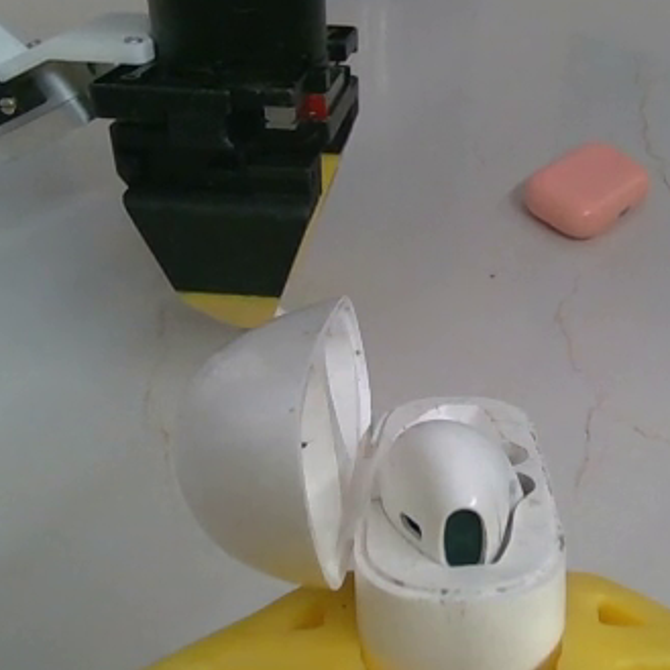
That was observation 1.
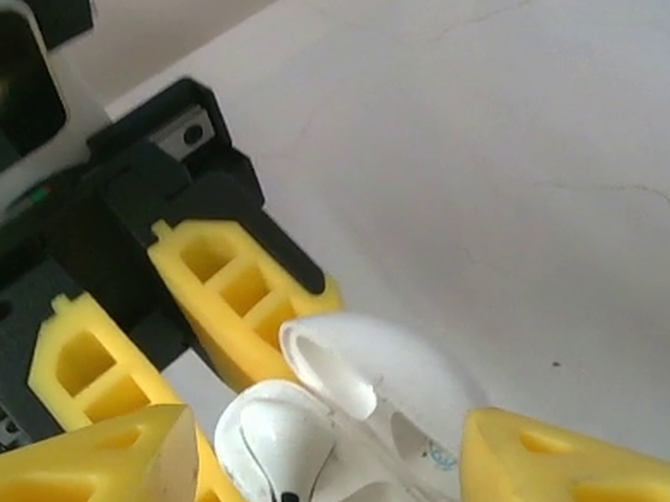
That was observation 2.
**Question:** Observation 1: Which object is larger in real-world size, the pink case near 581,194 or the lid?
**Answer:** pink case

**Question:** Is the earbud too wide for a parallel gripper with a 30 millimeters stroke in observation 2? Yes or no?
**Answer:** no

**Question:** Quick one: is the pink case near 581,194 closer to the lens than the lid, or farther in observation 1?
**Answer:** farther

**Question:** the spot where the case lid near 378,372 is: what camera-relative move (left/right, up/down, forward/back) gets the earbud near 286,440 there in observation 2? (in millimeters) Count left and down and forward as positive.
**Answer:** (-15, -12, -3)

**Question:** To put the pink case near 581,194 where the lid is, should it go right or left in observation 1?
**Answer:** left

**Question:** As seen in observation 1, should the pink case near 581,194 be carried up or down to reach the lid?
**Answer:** down

